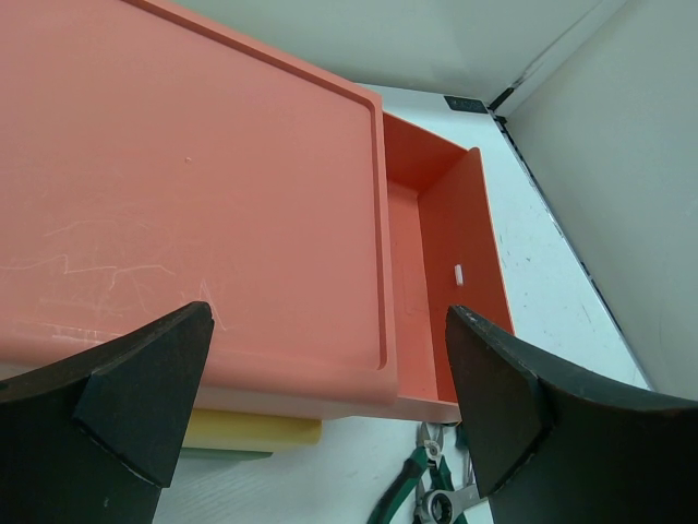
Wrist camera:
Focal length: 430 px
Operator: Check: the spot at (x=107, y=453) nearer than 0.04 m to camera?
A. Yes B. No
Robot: B
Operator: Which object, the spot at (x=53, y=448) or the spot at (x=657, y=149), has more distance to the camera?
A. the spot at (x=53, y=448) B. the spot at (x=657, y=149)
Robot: B
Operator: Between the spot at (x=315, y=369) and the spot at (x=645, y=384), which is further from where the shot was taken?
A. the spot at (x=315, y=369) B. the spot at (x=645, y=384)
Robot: B
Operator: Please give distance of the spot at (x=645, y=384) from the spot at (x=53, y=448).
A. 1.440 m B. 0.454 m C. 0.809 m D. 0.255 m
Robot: C
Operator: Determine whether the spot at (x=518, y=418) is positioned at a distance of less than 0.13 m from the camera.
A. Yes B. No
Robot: A
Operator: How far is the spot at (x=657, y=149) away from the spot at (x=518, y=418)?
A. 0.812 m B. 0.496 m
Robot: A
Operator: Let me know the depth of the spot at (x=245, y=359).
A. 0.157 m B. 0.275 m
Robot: A
